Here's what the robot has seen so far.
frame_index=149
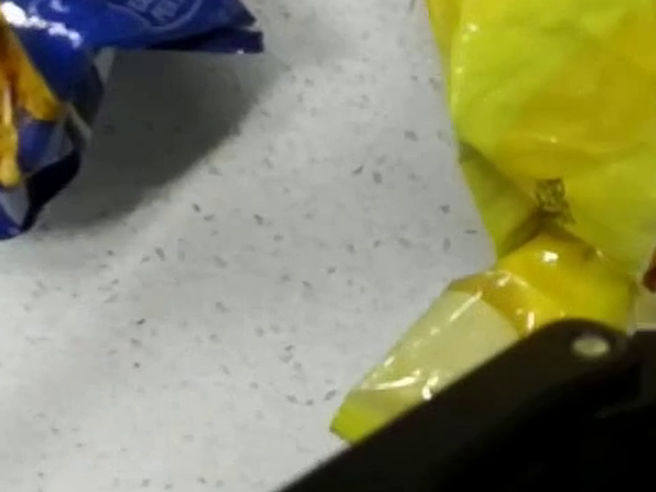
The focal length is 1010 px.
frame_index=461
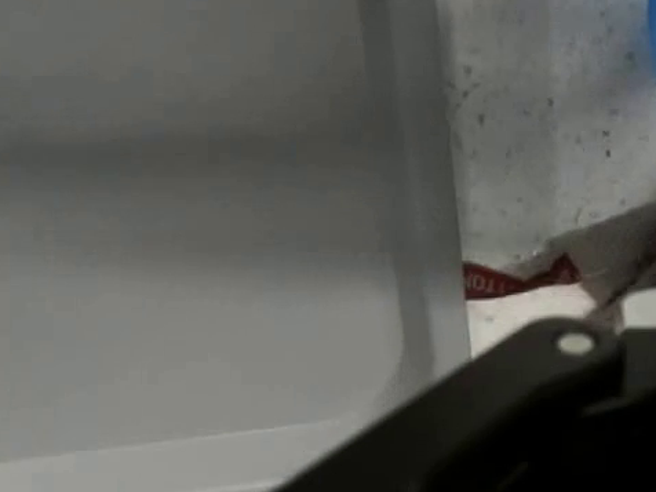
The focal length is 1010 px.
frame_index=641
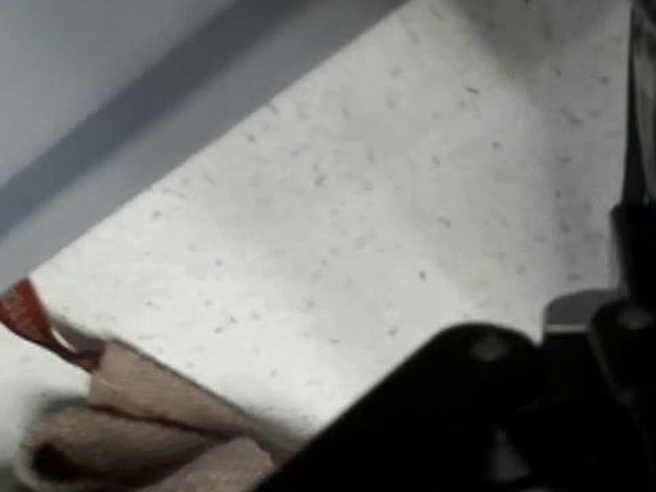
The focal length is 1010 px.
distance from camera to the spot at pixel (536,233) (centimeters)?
24.8
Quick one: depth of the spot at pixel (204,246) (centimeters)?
28.5
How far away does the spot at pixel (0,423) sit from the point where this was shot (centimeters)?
35.7
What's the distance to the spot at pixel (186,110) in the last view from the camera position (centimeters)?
23.7
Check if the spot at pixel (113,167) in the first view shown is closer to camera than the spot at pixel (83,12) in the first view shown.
No
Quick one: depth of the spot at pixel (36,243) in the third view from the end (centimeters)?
27.7
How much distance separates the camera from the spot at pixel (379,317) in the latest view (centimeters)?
28.1
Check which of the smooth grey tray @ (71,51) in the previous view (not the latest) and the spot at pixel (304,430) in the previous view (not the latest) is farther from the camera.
spot at pixel (304,430) in the previous view (not the latest)
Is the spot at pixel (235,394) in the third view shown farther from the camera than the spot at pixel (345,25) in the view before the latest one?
Yes
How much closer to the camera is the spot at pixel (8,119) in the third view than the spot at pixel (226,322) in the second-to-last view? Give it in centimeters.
5.1
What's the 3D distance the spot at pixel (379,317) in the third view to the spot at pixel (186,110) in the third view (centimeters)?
8.1
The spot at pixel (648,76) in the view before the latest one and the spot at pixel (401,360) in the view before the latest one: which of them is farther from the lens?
spot at pixel (401,360) in the view before the latest one
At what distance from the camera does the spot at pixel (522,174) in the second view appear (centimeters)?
29.4
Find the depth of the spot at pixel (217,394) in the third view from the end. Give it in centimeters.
28.7
